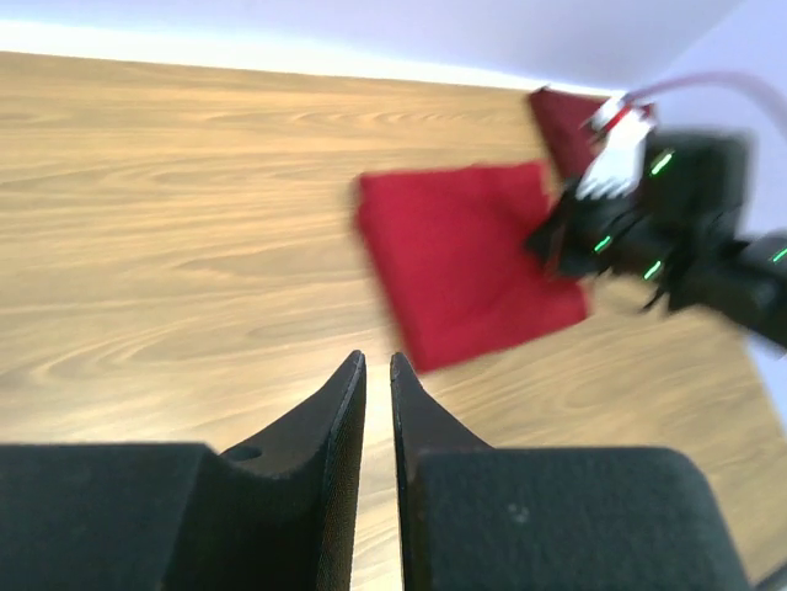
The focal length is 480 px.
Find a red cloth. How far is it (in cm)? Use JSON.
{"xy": [444, 233], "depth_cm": 53.7}
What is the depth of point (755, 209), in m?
0.689
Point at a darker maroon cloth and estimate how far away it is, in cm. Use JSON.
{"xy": [561, 113], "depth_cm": 67.2}
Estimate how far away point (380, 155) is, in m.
0.566
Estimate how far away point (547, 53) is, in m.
0.682
